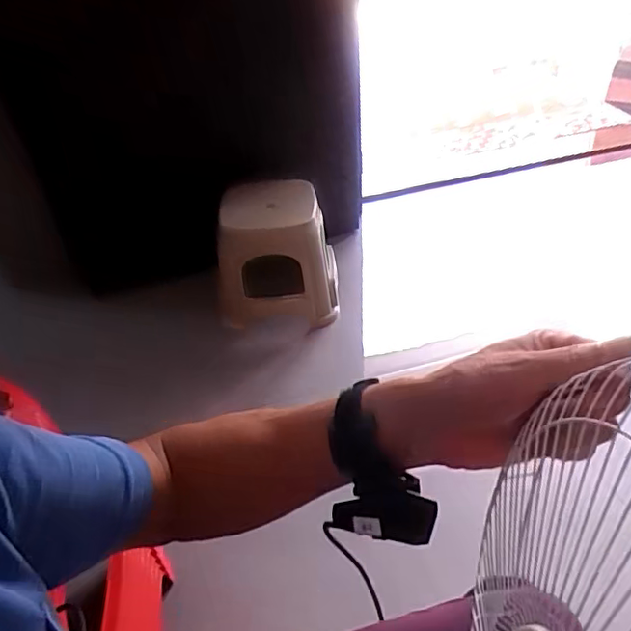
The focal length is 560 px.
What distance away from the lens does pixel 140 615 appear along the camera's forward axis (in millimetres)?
854

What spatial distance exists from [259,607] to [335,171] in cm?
111.8

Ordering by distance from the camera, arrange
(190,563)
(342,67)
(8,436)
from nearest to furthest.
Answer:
(8,436)
(190,563)
(342,67)

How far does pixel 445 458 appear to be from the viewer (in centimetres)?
35.6

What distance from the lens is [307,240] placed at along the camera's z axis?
4.571 feet

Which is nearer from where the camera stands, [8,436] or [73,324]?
[8,436]

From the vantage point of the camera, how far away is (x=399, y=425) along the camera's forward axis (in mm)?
361

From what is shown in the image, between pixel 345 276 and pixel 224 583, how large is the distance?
113.6 centimetres

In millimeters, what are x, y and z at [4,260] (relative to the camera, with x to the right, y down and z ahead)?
(-1069, -191, 1936)

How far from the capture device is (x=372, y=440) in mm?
375

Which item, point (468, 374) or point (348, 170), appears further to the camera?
point (348, 170)

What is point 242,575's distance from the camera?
1052 millimetres

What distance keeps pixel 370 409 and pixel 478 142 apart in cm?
209.7

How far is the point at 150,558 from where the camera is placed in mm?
931

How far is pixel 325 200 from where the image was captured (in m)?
1.713

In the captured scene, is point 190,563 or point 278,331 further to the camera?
point 278,331

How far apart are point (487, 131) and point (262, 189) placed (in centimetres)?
115.8

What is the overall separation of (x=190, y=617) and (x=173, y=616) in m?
0.032

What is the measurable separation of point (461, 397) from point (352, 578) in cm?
80.9

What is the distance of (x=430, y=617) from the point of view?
516 millimetres

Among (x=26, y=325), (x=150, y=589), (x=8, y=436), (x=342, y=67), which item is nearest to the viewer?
(x=8, y=436)

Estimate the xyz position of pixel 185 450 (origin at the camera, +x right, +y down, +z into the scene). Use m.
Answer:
(-0.099, 0.103, 0.430)

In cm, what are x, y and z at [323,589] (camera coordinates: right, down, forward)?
(1.5, 49.9, 102.5)
